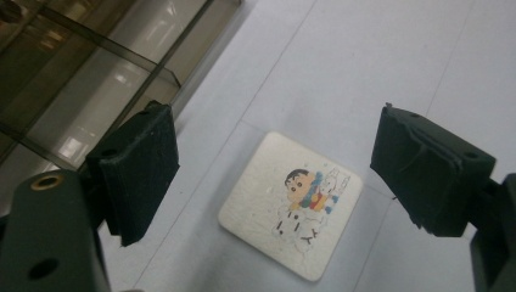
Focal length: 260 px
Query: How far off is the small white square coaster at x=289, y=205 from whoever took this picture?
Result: 13cm
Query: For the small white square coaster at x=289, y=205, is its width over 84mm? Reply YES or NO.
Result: NO
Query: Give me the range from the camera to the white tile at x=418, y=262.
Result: 13cm
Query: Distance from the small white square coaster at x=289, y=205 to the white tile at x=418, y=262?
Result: 7cm
